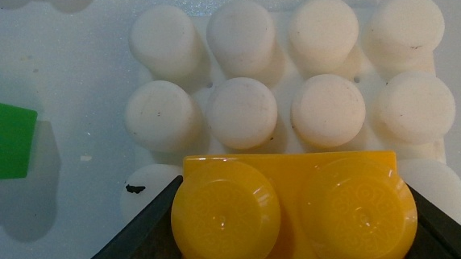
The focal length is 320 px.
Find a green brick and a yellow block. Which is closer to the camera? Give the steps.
Green brick: at (15, 141), depth: about 13.8 cm
Yellow block: at (294, 217), depth: about 8.6 cm
Compare the depths: 8.6 < 13.8
Closer: yellow block
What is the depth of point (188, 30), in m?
0.121
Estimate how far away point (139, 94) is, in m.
0.118
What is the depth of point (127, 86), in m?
0.150
